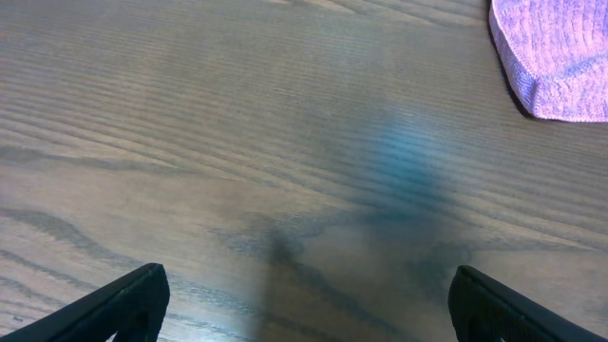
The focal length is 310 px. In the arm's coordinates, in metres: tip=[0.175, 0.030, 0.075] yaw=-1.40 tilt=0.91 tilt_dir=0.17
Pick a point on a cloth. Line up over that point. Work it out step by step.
Cloth: at (560, 57)
Spot straight below the gripper: (304, 300)
Error right in the image ≈ 0.197 m
Error up in the image ≈ 0.174 m
Image right, in the arm's axes = (cos(yaw), sin(yaw)) = (cos(-1.40), sin(-1.40)) = (0.170, -0.985)
Image up, in the arm's axes = (-sin(yaw), cos(yaw)) = (0.985, 0.170)
Move = error right * image right + error up * image up = 0.197 * (0.170, -0.985) + 0.174 * (0.985, 0.170) = (0.205, -0.164) m
New position = tip + move = (0.175, 0.030) + (0.205, -0.164) = (0.380, -0.134) m
Length of the move = sqrt(0.205^2 + (-0.164)^2) = 0.263 m
Lined up before moving (within 0.02 m)? 0.263 >= 0.02, so no
